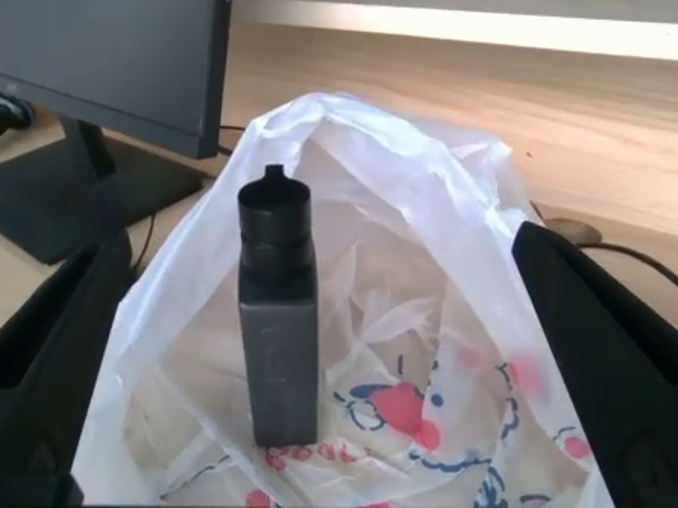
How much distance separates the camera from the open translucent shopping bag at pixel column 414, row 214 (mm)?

290 millimetres.

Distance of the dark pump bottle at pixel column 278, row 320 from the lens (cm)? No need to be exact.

20 centimetres.

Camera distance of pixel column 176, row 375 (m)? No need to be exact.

0.26 metres.

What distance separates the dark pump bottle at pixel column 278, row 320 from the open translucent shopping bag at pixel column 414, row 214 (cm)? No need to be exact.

12 centimetres.

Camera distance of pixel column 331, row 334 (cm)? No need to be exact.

32 centimetres.

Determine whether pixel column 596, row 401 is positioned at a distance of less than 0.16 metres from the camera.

Yes.

